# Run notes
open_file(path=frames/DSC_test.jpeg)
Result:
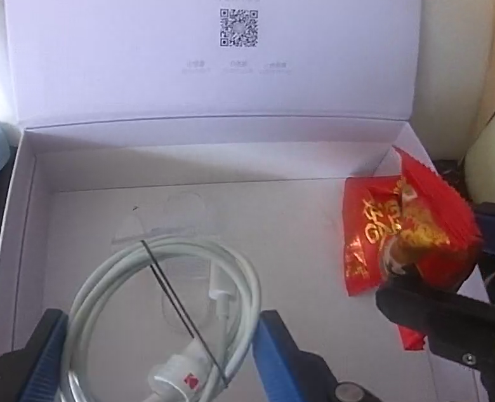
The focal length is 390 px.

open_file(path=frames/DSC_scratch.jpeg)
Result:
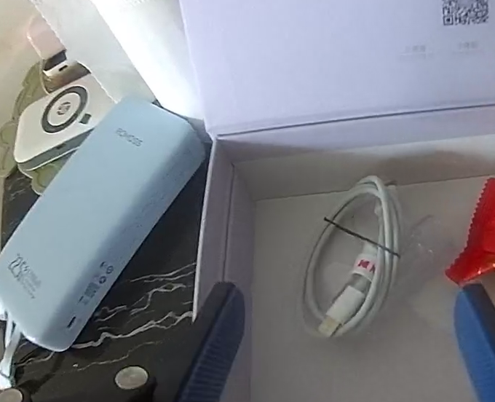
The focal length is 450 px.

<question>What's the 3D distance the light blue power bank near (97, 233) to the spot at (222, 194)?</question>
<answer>0.081 m.</answer>
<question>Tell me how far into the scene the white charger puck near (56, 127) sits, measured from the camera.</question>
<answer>0.296 m.</answer>
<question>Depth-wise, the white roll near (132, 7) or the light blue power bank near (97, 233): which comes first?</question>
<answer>The white roll.</answer>
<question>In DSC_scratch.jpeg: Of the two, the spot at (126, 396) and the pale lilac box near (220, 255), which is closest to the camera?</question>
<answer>The spot at (126, 396).</answer>
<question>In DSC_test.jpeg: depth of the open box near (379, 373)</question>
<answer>0.192 m.</answer>
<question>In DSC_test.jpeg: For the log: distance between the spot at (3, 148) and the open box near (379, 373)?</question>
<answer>0.263 m.</answer>
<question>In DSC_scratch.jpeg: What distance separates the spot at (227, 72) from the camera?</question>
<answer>0.179 m.</answer>
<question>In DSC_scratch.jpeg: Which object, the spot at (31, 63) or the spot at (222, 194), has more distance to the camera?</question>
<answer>The spot at (31, 63).</answer>
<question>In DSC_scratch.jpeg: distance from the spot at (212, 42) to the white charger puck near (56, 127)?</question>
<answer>0.173 m.</answer>
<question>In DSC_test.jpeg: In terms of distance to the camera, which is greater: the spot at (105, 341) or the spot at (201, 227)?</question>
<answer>The spot at (201, 227).</answer>
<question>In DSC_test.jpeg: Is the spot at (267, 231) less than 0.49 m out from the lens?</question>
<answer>Yes.</answer>
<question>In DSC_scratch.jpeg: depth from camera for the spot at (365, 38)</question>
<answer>0.160 m.</answer>
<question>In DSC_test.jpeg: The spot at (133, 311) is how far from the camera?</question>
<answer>0.186 m.</answer>
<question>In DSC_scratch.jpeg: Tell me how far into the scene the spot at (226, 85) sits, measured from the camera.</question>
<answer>0.183 m.</answer>
